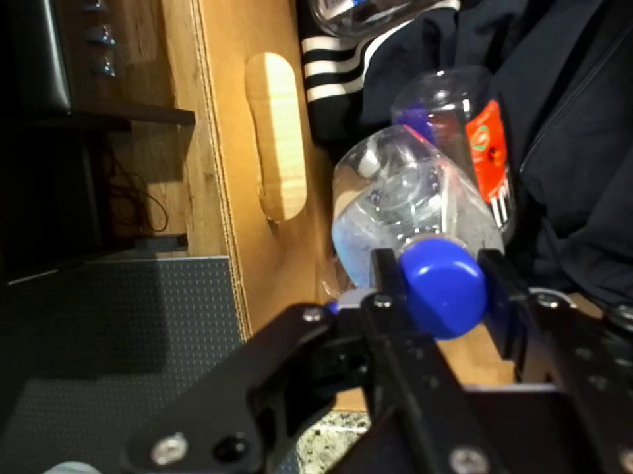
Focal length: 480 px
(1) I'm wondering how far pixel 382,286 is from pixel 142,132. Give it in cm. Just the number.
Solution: 157.5
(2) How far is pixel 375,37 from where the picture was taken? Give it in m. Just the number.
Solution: 0.377
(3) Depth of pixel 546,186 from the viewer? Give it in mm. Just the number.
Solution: 335
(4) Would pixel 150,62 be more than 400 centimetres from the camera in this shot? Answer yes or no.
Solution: no
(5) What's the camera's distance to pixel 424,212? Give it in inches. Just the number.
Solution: 7.4
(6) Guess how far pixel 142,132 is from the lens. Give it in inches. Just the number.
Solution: 61.8
